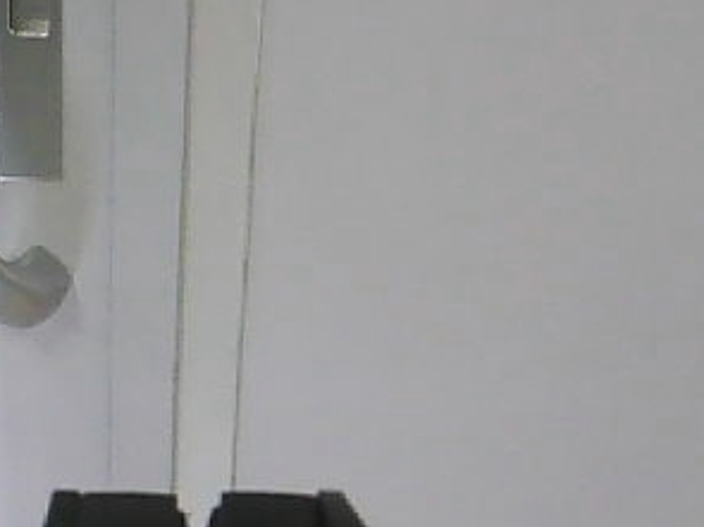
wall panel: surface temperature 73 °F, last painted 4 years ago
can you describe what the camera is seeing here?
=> it's a close view of a pale, mostly blank surface, with a door-like edge and narrow vertical strips on the left. a grey metal plate and a rounded grey fitting are partly visible at the left edge. two dark gripper tips poke in at the bottom.
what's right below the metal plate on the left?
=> a curved grey handle or knob
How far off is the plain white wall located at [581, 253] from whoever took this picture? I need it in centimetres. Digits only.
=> 58.7
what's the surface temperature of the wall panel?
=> 73 °f
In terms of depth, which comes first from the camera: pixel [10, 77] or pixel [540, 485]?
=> pixel [10, 77]
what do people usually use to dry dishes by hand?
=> a tea towel
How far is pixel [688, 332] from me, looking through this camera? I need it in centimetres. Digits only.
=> 62.0
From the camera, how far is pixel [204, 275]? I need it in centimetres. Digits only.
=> 54.0
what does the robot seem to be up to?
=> it's hard to tell, but it may be approaching a door to open it.
